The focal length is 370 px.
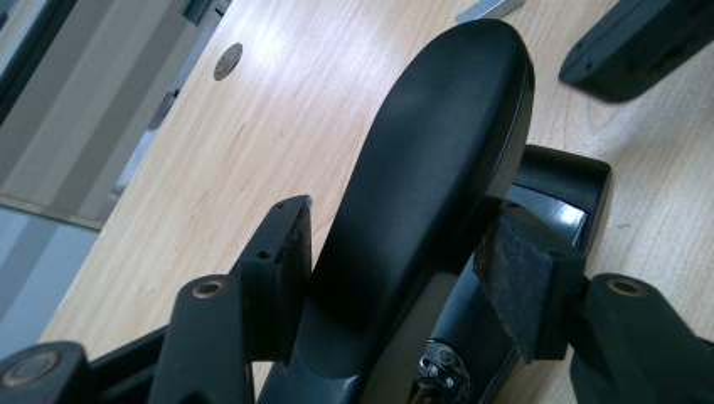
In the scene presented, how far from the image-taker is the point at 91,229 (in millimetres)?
1259

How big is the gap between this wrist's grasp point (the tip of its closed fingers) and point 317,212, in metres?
0.136

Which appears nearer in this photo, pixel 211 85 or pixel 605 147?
pixel 605 147

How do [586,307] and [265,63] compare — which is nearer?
[586,307]

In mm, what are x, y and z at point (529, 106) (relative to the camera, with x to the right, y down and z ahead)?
(35, -20, 75)

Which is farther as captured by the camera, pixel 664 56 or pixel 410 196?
pixel 664 56

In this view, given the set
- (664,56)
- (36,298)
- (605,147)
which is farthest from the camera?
(36,298)

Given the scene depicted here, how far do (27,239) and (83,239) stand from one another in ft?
0.462

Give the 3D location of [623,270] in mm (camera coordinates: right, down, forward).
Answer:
(101, 26, 137)

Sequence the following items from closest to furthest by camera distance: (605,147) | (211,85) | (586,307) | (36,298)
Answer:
(586,307), (605,147), (211,85), (36,298)

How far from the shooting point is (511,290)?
0.082m

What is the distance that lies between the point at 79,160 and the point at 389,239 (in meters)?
1.477

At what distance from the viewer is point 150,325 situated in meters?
0.313

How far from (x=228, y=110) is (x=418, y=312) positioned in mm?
348

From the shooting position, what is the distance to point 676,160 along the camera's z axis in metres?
0.140

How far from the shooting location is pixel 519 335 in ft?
0.257

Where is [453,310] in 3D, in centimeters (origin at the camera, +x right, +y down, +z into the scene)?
(4.0, 4.6, 15.4)

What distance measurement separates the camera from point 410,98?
81 mm

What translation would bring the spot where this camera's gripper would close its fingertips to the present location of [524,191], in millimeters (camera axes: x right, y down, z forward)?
(61, -12, 41)

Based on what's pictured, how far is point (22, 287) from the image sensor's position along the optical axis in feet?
3.792

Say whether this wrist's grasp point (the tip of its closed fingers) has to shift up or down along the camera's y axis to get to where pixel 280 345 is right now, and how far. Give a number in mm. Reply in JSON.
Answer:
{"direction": "down", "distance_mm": 22}

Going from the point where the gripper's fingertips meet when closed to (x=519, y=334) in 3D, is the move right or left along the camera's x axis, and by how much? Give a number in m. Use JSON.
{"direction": "right", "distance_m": 0.025}

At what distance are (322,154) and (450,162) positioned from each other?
7.76 inches

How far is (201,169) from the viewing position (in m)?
0.359

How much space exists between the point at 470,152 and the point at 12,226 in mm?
1487

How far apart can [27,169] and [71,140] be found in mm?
144

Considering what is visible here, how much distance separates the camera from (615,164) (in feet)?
0.497
